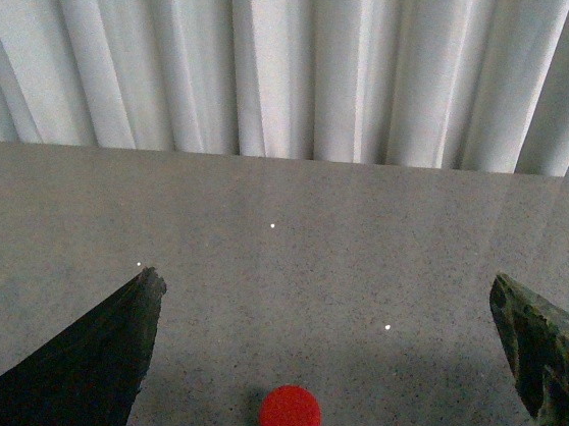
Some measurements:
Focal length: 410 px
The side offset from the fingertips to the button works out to 0.2 inches to the left.
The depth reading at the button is 9.7 inches.
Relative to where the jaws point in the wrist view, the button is 6.6 inches down.
